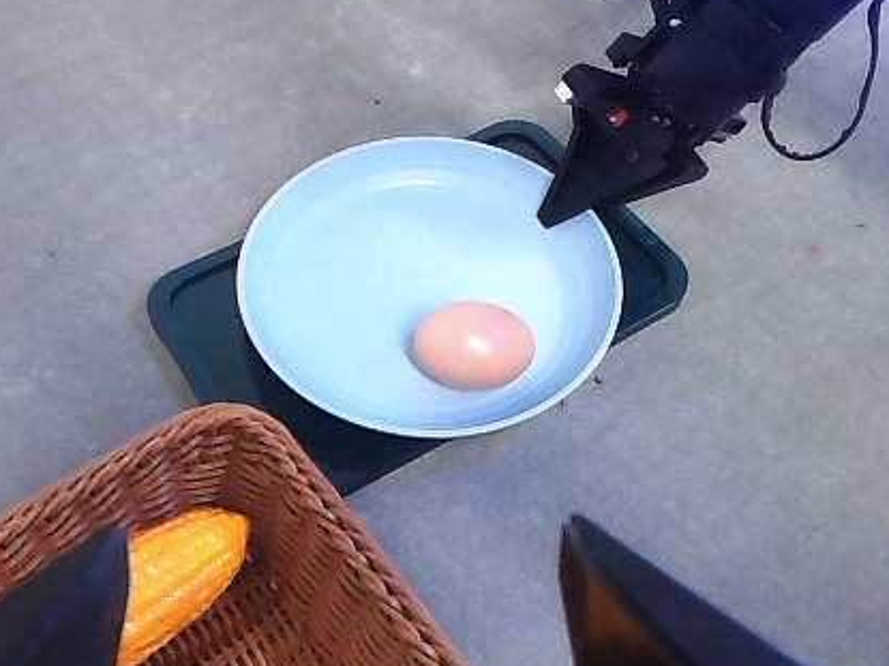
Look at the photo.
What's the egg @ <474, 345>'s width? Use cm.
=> Probably around 6.3 cm.
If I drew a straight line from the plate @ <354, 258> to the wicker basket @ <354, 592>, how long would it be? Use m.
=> Around 0.219 m, point to point.
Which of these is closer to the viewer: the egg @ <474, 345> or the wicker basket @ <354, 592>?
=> Closer: the wicker basket
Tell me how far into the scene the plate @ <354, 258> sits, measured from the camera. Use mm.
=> The camera is 558 mm from the plate @ <354, 258>.
